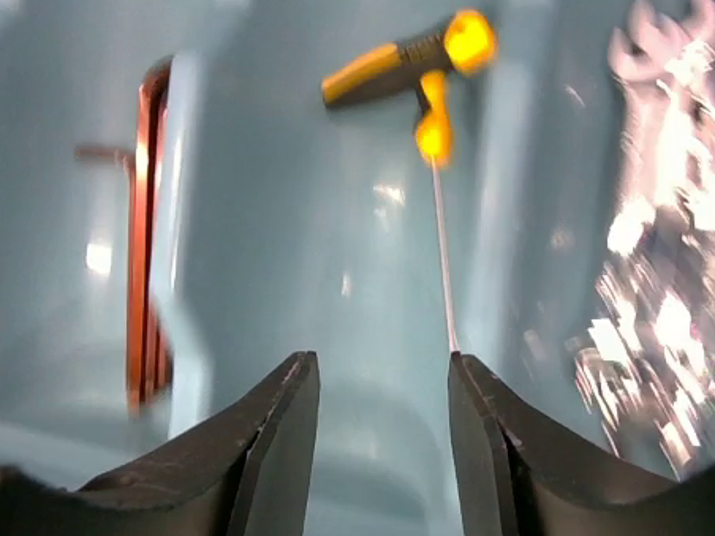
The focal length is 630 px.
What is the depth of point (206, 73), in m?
0.238
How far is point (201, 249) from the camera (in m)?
0.244
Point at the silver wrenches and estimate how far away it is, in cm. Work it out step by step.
Location: (662, 218)
Edge pixels: (649, 447), (663, 14)
Size in pixels = √((663 - 649)² + (447 - 14)²) = 433 px
Actual size ≈ 17.4 cm
Distance from the camera = focal length × actual size / size in pixels = 630 × 17.4 / 433 = 25.3 cm
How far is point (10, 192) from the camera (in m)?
0.295
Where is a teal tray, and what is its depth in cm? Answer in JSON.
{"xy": [355, 266], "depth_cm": 28.1}
